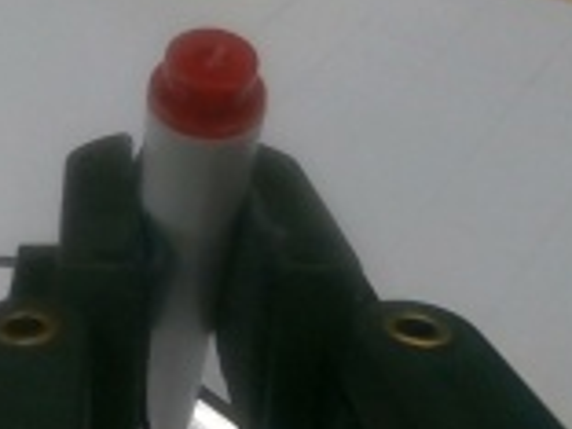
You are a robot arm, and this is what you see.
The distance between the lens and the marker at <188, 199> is 3.4 in.
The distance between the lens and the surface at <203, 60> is 3.2 in.
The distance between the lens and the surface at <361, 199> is 9.6 in.
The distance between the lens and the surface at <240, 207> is 3.5 in.
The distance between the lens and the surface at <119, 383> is 3.1 in.
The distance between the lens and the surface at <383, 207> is 9.5 in.
